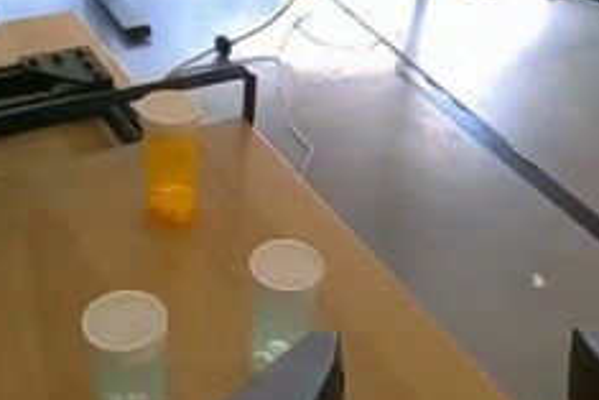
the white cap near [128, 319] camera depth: 26.2 cm
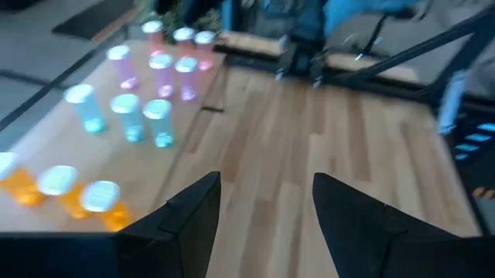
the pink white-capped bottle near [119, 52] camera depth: 35.6 cm
